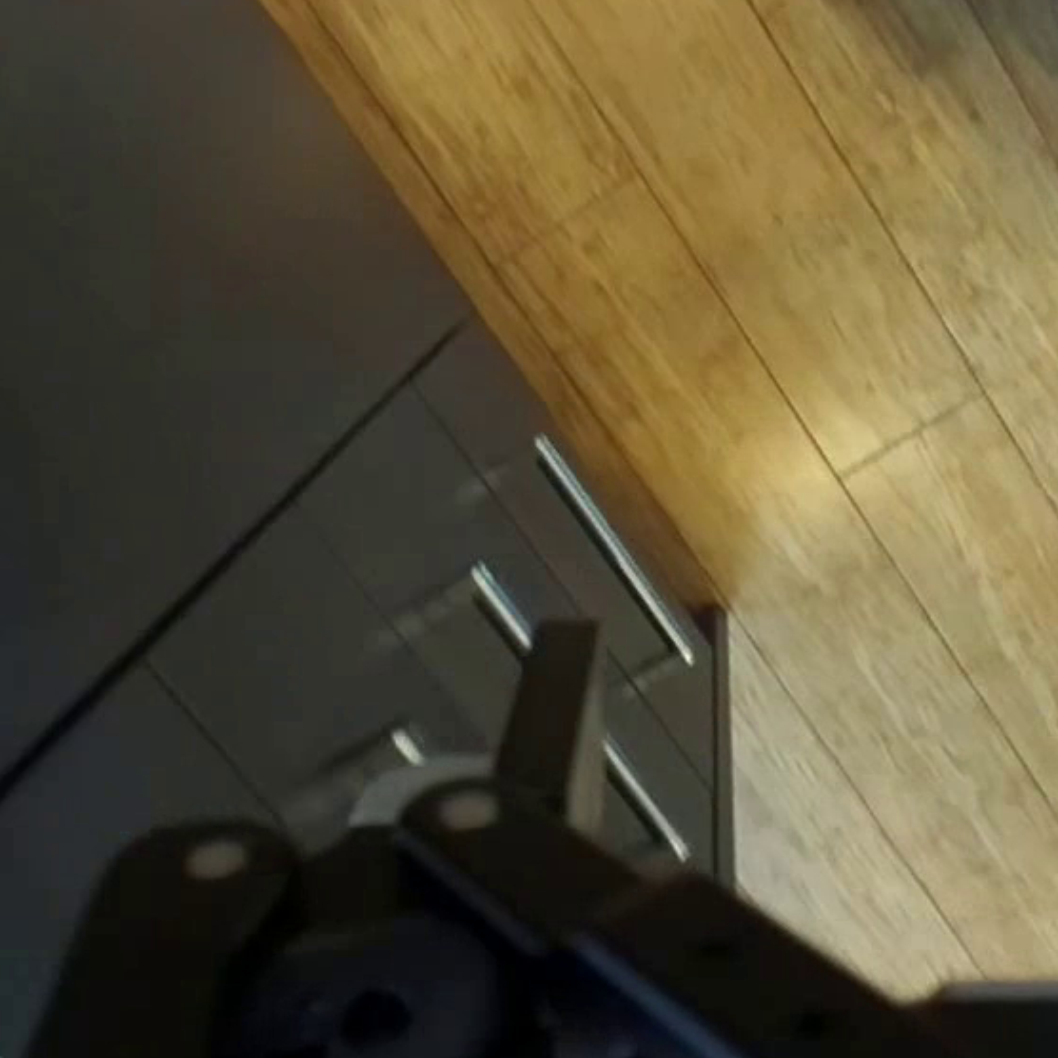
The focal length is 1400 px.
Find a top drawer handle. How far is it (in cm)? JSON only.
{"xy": [661, 609], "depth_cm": 86.5}
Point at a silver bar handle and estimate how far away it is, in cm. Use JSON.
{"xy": [499, 606], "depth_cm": 61.4}
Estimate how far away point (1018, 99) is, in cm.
105.9
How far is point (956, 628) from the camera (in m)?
1.185
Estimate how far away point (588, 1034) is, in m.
0.093
